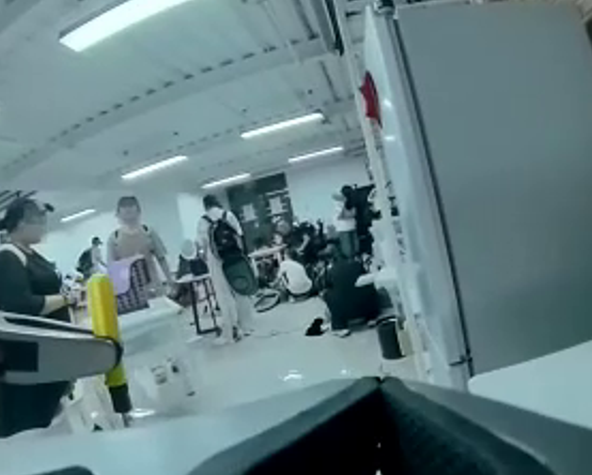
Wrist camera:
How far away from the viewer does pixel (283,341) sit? Maybe 3072 mm.
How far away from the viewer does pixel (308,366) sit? Maybe 2393 mm.
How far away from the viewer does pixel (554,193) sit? Maybe 553 mm.
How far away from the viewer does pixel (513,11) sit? Maybe 530 mm.
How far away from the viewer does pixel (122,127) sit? Maybe 3674 mm.
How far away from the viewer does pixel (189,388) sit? Maybe 2436 mm.
